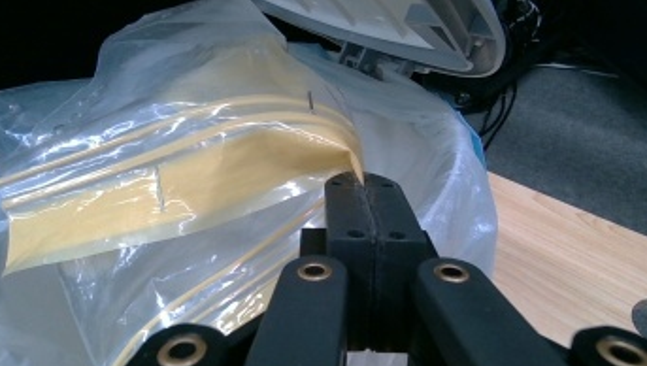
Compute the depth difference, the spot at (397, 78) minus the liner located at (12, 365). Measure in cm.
Taking the liner located at (12, 365) as the reference, the spot at (397, 78) is farther away by 6.7 cm.
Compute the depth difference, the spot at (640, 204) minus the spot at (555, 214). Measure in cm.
Taking the spot at (555, 214) as the reference, the spot at (640, 204) is farther away by 73.1 cm.
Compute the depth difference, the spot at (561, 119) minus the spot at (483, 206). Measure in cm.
Taking the spot at (483, 206) as the reference, the spot at (561, 119) is farther away by 130.1 cm.
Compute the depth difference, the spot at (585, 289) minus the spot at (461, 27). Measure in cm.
Taking the spot at (461, 27) as the reference, the spot at (585, 289) is farther away by 23.9 cm.
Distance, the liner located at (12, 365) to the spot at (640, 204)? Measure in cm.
The actual distance between the liner located at (12, 365) and the spot at (640, 204) is close to 143.3 cm.
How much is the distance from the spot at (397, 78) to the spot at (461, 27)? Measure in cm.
Measured point to point, the spot at (397, 78) and the spot at (461, 27) are 8.3 cm apart.
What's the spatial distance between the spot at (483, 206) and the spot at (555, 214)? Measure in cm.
The spot at (483, 206) and the spot at (555, 214) sit about 31.6 cm from each other.
